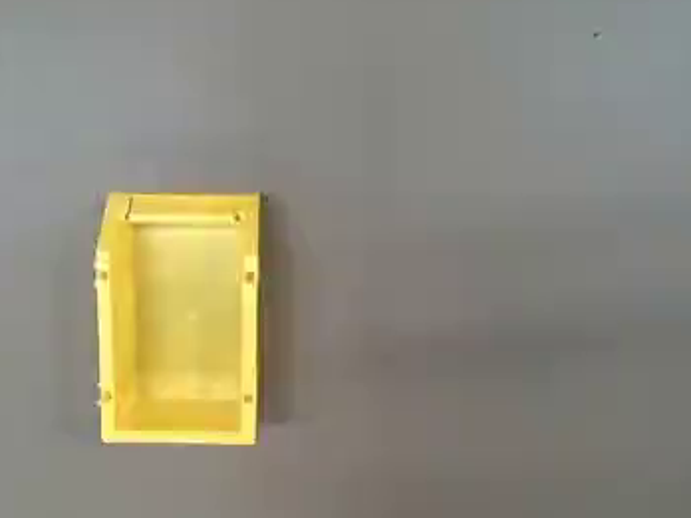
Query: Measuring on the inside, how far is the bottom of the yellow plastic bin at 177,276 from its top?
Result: 7.0 cm
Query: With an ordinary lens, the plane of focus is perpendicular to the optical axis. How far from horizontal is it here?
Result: 8 degrees
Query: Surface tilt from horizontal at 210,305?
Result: 3 degrees
